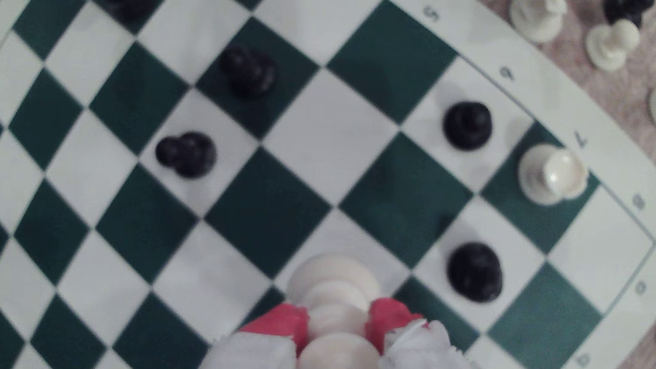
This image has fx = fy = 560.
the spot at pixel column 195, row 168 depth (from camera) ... 7.9 in
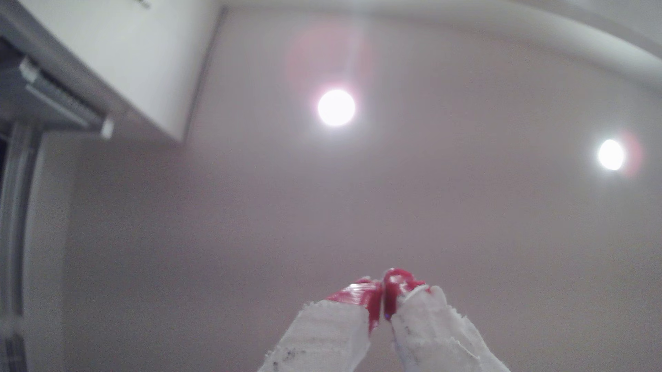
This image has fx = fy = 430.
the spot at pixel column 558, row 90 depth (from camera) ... 44.1 in
